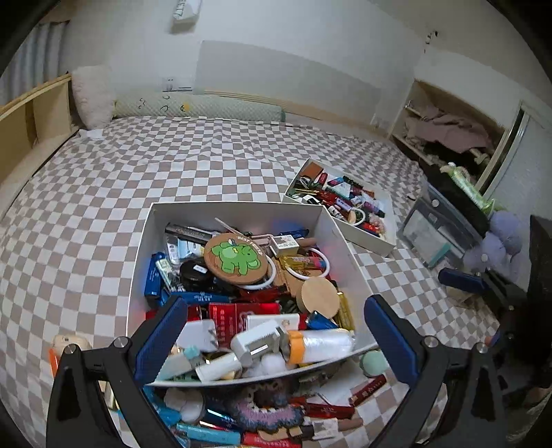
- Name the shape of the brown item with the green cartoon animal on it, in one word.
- Round
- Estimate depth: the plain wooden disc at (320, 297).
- 28.9 centimeters
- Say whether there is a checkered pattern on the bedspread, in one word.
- Yes
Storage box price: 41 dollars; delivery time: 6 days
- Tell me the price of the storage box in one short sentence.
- The storage box costs 41 dollars.
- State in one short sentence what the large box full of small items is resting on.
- The large box is resting on a checkered bedspread.
